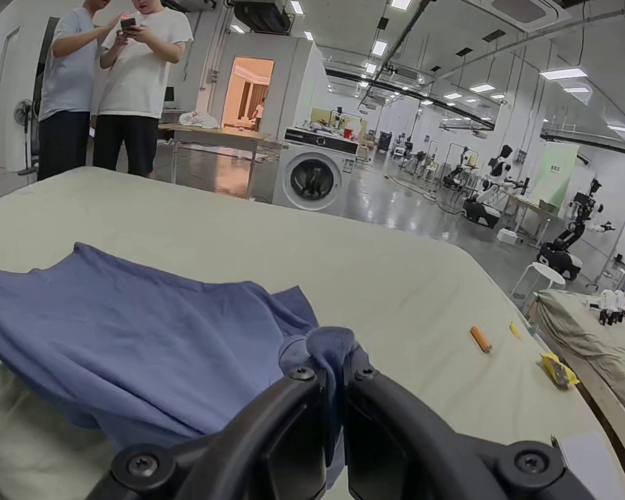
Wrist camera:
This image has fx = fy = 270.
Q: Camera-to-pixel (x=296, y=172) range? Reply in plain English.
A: Pixel (x=296, y=172) appears at a camera distance of 2.08 m.
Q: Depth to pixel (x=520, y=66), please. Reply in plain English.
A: Along the camera's viewing axis, pixel (x=520, y=66) is 4.14 m out.
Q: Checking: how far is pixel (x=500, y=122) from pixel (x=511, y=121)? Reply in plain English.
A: The Euclidean distance from pixel (x=500, y=122) to pixel (x=511, y=121) measures 0.42 m.
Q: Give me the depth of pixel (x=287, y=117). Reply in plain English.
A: Measured from the camera, pixel (x=287, y=117) is 6.14 m away.
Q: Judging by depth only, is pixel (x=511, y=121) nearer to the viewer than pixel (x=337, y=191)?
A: No
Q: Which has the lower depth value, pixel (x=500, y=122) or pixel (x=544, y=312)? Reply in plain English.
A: Measured from the camera, the closer of pixel (x=500, y=122) and pixel (x=544, y=312) is pixel (x=544, y=312).
